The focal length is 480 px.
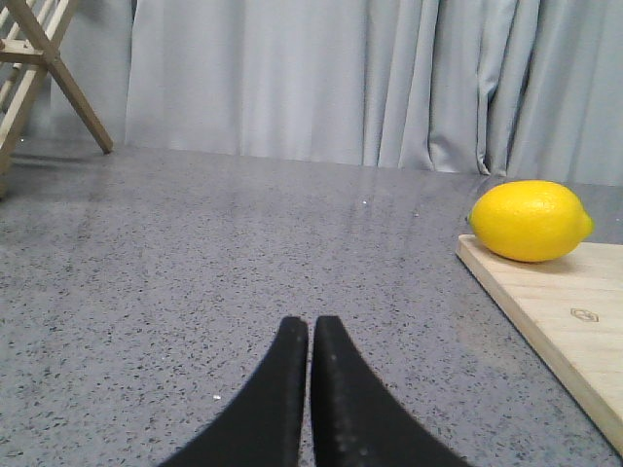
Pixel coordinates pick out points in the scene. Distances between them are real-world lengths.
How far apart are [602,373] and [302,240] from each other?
0.259m

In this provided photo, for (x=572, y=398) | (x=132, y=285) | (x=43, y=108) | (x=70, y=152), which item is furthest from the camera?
(x=43, y=108)

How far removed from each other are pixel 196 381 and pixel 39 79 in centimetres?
43.3

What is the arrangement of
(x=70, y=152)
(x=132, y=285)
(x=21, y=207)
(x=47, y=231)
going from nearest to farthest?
(x=132, y=285)
(x=47, y=231)
(x=21, y=207)
(x=70, y=152)

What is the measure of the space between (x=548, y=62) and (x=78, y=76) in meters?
0.696

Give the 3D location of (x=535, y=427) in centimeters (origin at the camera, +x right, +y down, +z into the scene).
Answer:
(11.2, 10.7, 24.3)

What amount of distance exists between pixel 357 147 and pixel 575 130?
35.4 centimetres

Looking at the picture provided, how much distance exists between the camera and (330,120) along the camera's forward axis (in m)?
0.751

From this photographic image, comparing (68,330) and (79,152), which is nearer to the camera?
(68,330)

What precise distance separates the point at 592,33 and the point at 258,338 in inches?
28.93

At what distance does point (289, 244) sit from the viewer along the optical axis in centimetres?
43.9

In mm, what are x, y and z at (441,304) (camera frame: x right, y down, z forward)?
(96, 67, 356)

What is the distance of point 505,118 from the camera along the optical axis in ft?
2.421

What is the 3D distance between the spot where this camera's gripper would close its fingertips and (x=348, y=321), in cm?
21.2

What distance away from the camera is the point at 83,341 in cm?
27.9

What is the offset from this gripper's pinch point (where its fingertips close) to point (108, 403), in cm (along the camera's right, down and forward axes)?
(-9.8, 5.9, 11.8)

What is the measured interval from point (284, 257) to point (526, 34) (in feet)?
1.720

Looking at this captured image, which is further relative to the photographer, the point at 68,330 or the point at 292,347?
the point at 68,330

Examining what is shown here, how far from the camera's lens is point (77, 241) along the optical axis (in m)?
0.406

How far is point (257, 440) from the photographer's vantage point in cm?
6.7

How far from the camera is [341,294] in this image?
0.357 metres

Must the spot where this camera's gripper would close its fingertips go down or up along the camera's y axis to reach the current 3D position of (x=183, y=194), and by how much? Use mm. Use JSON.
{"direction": "up", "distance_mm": 56}

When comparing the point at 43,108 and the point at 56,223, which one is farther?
the point at 43,108

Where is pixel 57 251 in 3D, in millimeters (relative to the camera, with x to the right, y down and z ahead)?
(-202, 30, 385)

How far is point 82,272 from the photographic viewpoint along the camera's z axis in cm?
35.5

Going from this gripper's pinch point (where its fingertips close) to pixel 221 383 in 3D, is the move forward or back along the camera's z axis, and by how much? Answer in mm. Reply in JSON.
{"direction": "forward", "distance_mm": 138}

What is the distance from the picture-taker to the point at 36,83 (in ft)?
1.724
